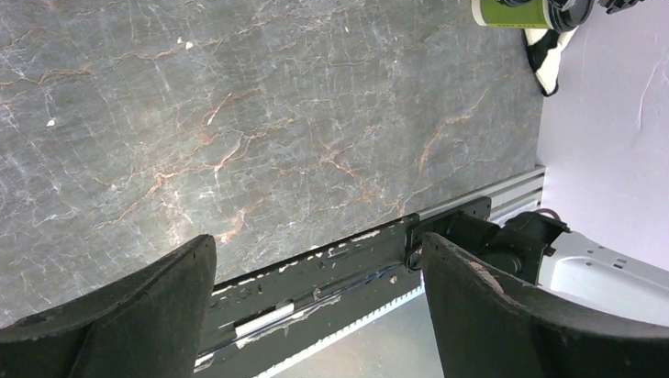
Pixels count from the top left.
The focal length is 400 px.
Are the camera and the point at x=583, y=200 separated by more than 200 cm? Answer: nope
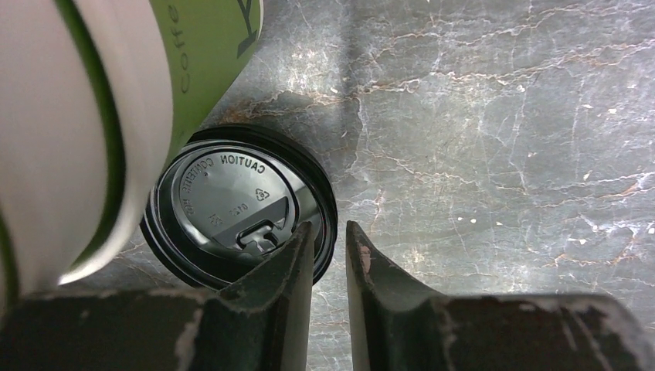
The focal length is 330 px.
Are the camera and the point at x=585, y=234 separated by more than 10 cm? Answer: yep
